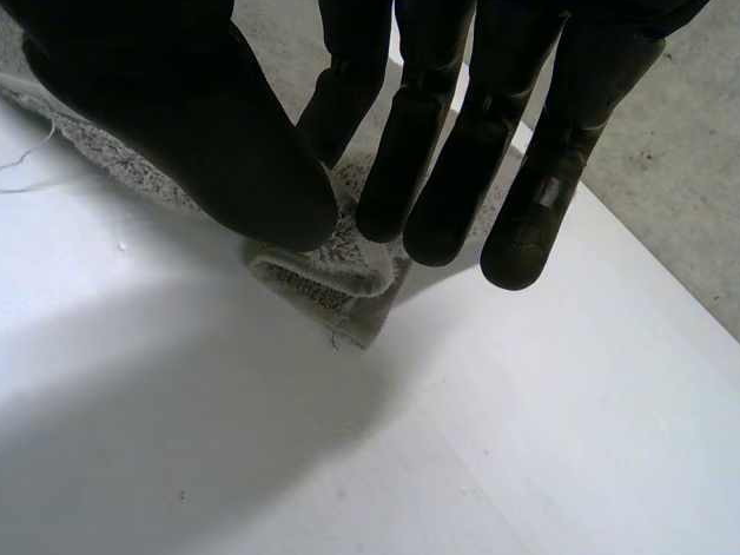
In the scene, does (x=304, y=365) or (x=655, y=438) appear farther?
(x=655, y=438)

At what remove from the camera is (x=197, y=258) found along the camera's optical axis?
0.184 m

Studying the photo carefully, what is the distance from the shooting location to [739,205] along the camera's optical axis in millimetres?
545

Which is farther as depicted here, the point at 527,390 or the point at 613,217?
the point at 613,217

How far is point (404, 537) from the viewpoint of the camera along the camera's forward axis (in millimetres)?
159

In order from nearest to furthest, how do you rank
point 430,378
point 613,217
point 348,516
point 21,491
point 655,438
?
point 21,491, point 348,516, point 430,378, point 655,438, point 613,217

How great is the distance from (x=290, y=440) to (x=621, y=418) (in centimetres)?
23.0

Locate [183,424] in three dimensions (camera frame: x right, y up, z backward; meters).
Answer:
(-0.057, -0.045, -0.141)

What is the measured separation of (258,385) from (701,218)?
61.4 centimetres

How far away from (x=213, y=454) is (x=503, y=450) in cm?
13.4

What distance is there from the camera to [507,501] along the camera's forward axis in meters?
0.196

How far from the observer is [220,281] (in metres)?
0.183

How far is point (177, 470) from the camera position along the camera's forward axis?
13.2 centimetres

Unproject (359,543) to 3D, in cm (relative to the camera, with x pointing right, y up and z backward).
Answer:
(-0.3, -8.6, -14.9)

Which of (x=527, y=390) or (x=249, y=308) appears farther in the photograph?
(x=527, y=390)

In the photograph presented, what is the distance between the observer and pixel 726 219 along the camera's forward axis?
1.820 feet

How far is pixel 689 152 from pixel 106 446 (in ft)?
2.174

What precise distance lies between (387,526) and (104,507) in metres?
0.089

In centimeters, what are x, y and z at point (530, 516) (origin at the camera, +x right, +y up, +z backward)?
(6.9, -10.3, -19.9)

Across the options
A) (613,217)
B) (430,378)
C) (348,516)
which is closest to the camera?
(348,516)

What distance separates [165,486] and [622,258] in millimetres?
520

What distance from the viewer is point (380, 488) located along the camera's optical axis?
0.545 feet

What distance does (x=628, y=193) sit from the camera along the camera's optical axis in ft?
2.003
